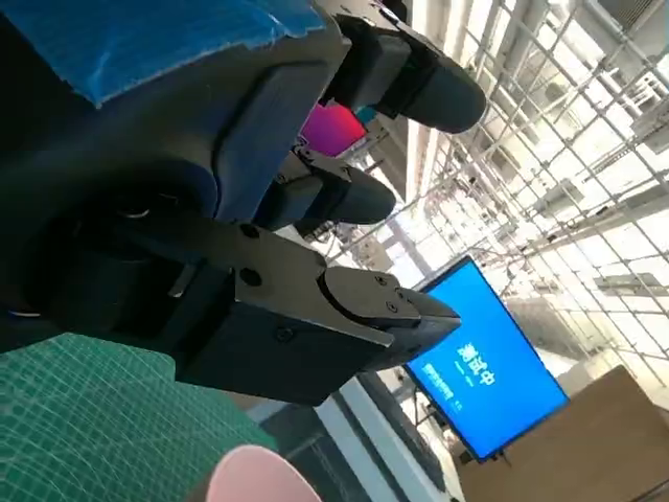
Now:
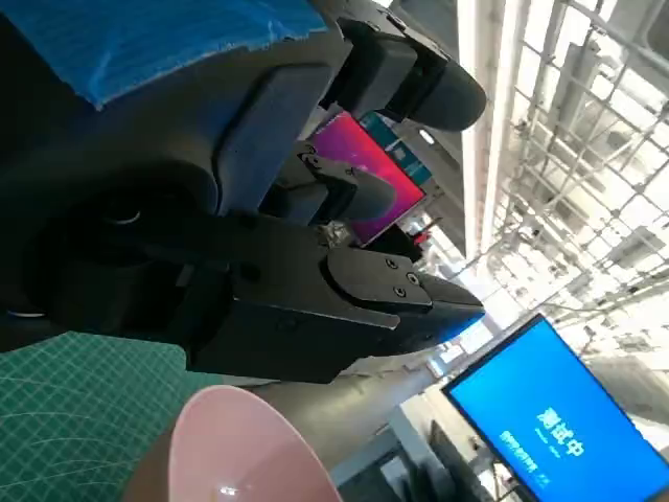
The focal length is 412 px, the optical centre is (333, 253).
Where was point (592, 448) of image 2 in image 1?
[502, 378]
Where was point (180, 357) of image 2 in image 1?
hidden
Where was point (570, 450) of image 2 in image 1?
[483, 380]
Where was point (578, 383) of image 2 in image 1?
[496, 321]
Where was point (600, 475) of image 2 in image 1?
[506, 400]
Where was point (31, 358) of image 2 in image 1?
out of view
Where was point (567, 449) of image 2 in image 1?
[480, 379]
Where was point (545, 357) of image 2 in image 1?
[469, 296]
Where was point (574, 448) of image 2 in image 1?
[487, 378]
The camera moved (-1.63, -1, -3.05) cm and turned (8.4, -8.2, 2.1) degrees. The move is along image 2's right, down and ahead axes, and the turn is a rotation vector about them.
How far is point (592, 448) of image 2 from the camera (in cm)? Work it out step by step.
Match in image 1: (502, 378)
Lens distortion: small
With the camera's turn undone = (502, 378) rotated by (-8.4, 8.2, -2.1) degrees = (595, 452)
Shift in y = 452 - 448 = 4 px, too small to triangulate
Estimated depth ~ 102.6 cm
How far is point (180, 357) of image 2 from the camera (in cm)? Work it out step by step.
Match in image 1: hidden, so can't triangulate
Estimated depth ~ 46.1 cm
